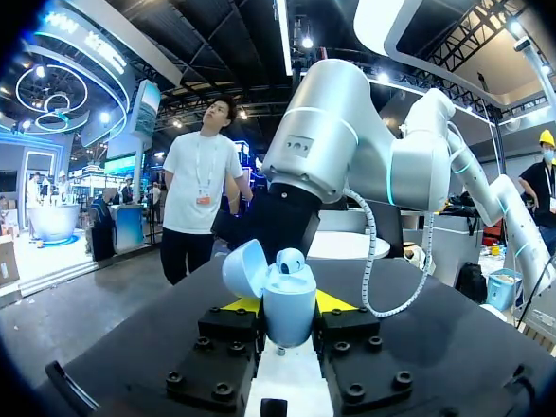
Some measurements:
Tell me how far into the scene pixel (455, 268) sits, measured from the camera. (Unit: m) Roughly is fine. 1.3
Which has the larger distance to the camera, pixel (164, 87) or pixel (455, 264)? pixel (164, 87)
What is the depth value of pixel (278, 284) (m)? Roughly is fine. 0.1
distance camera pixel (137, 165)
(Unit: m) Roughly is fine. 2.9
Depth of pixel (409, 249) from the viewer (m)? Roughly is fine. 1.2
